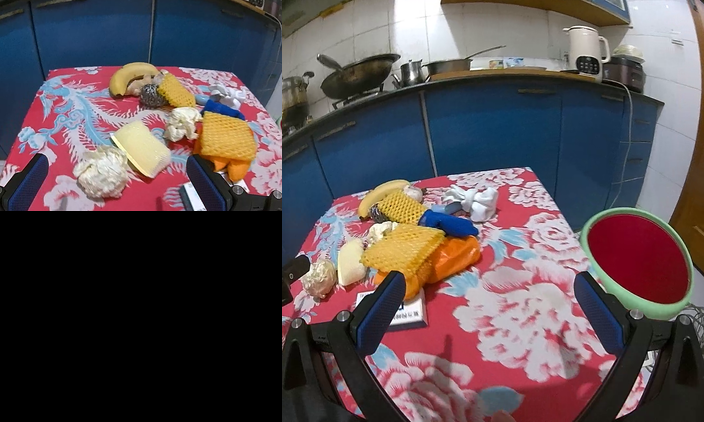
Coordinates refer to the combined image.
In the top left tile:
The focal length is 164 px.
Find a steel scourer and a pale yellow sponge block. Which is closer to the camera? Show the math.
Steel scourer: at (150, 94), depth ≈ 28.2 cm
Pale yellow sponge block: at (142, 147), depth ≈ 21.1 cm
Compare the depths: 21.1 < 28.2
Closer to the camera: pale yellow sponge block
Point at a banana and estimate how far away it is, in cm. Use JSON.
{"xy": [130, 77], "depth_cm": 35.9}
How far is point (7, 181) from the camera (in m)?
0.179
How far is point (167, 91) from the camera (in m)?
0.271
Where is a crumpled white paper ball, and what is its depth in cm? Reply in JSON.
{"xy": [102, 175], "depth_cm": 15.3}
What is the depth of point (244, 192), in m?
0.059
